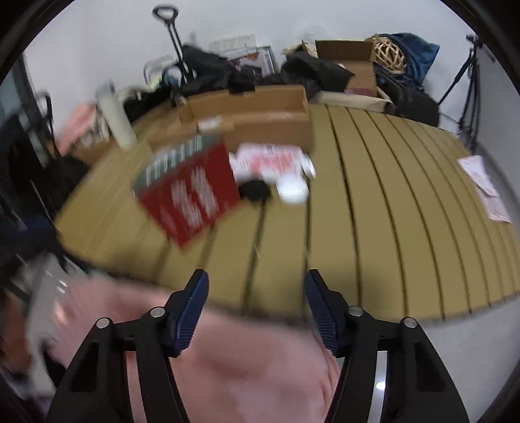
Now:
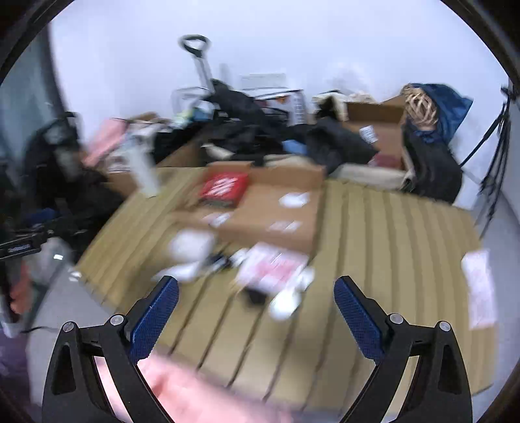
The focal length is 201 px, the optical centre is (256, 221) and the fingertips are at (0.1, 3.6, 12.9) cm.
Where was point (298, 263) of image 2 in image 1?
[297, 153]
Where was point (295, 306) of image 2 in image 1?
[306, 190]
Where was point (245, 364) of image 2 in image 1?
[257, 272]
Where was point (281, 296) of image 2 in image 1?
[288, 179]
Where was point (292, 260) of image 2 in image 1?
[290, 151]
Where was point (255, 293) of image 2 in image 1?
[253, 187]
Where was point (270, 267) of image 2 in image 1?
[268, 157]
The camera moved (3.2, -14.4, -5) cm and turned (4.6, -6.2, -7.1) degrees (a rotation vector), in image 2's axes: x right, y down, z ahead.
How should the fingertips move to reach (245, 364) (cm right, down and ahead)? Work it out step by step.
Same point in image 1: (257, 272)
Lens distortion: too large to triangulate
Depth ~ 25.3 cm
Right of the camera ~ -1.8 cm
Down from the camera ~ 22.2 cm
From the fingertips = (right, down, depth) - fingertips = (-1.8, 22.2, 25.3) - (0.1, 3.6, 12.9) = (-1.9, 18.6, 12.4) cm
Between the fingers? no
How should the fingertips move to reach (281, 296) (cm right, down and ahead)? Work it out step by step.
Same point in image 1: (288, 179)
Lens distortion: small
With the camera's turn undone = (288, 179) rotated by (-4.6, 6.2, 7.1) degrees = (314, 200)
Disparity in y = 200 - 296 = -96 px
Pixels from centre = 200 - 221 = -21 px
Depth = (focal length * move down - pixels from centre * move ahead) / disparity = (201 * (-14.4) - (-21) * (-5)) / (-96) = (-2894.4 - 105) / (-96) = -2999.4 / (-96) = 31.2 cm
Right of the camera ~ 4.2 cm
Down from the camera ~ 12.5 cm
From the fingertips = (right, down, depth) - fingertips = (4.2, 12.5, 31.2) - (0.1, 3.6, 12.9) = (4.1, 8.9, 18.3) cm
Between the fingers? no
